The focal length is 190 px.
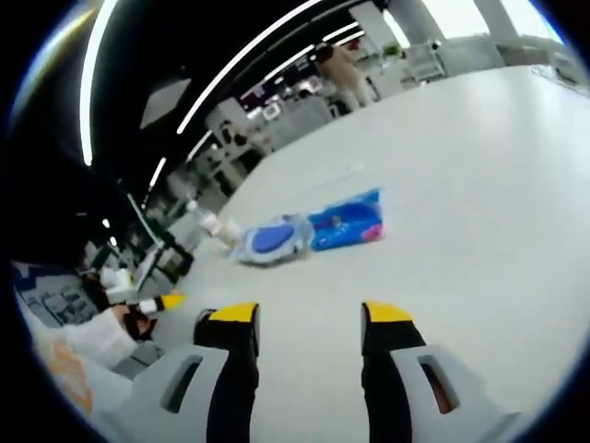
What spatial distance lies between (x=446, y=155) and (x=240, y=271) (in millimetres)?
501

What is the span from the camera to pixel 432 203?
0.803 ft

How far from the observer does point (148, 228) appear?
591 mm

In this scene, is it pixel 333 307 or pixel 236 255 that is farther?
pixel 236 255

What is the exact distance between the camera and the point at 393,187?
0.322 metres

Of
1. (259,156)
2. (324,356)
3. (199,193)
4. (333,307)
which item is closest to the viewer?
(324,356)

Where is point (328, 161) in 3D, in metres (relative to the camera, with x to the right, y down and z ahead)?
(0.068, -0.165, 0.572)

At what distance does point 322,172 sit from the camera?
0.544m

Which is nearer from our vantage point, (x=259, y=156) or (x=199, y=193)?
(x=259, y=156)

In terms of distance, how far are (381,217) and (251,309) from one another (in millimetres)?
236

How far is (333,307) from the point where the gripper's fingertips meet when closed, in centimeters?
12.2

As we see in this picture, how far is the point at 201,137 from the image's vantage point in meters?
4.086

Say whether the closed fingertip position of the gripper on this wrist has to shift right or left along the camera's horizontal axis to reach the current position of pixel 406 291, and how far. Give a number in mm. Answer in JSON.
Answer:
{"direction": "right", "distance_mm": 101}

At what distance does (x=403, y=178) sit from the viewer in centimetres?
32.2

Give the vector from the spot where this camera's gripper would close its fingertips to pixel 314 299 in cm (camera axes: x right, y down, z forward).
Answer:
(0.1, 6.1, 12.8)

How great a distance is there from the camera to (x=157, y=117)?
92.92 inches

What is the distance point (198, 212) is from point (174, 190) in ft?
15.743

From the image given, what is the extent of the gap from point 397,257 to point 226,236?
0.393 meters

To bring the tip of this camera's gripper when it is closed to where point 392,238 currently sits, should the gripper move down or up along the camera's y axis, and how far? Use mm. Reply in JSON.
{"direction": "up", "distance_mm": 24}

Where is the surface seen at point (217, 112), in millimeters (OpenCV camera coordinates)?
(-2149, -2508, 3913)

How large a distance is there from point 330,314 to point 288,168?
2.039ft

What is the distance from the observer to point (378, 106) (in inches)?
28.26

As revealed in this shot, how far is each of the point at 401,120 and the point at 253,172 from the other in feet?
2.828

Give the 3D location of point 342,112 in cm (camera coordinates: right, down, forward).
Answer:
(54.3, -153.9, 259.1)

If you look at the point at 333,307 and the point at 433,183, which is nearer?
the point at 333,307

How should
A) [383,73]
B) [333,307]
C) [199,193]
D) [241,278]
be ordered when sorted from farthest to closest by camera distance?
[199,193] > [383,73] > [241,278] > [333,307]

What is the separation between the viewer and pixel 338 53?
1826mm
